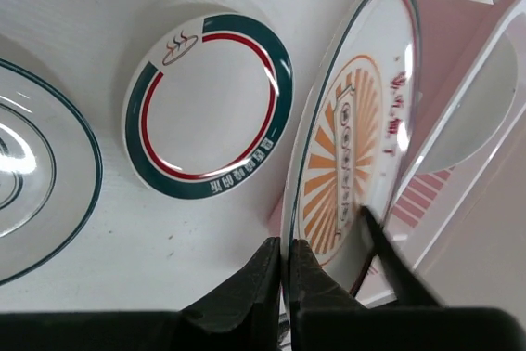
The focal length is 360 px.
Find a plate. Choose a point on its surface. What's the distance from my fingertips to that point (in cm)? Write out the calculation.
Where the fingertips would meet: pixel (285, 245), depth ≈ 14.9 cm
Plate: pixel (209, 100), depth ≈ 32.7 cm
Ahead = object depth - fingertip depth = 32.7 - 14.9 = 17.8 cm
Right of the fingertips ≈ -7.6 cm
Down from the fingertips ≈ -11.1 cm
Straight-line distance = √(ahead² + right² + down²) = √(17.8² + (-7.6)² + (-11.1)²) = 22.3 cm
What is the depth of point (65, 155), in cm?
26.7
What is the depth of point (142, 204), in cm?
34.5
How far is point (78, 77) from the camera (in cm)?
24.7
